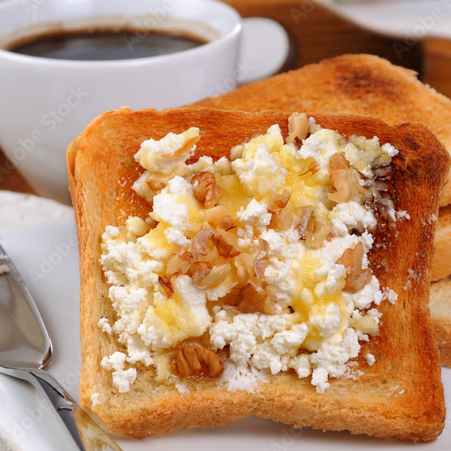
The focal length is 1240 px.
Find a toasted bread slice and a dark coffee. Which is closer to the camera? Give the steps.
Toasted bread slice: at (278, 396), depth ≈ 31.2 cm
Dark coffee: at (104, 44), depth ≈ 45.8 cm
Compare the depths: 31.2 < 45.8
Closer: toasted bread slice
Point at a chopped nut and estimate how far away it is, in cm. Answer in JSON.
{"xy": [197, 361], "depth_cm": 31.5}
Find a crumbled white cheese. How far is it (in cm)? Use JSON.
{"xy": [278, 264], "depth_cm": 31.4}
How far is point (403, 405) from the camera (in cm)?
31.6
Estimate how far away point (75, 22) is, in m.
0.46
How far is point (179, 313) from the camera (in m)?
0.31
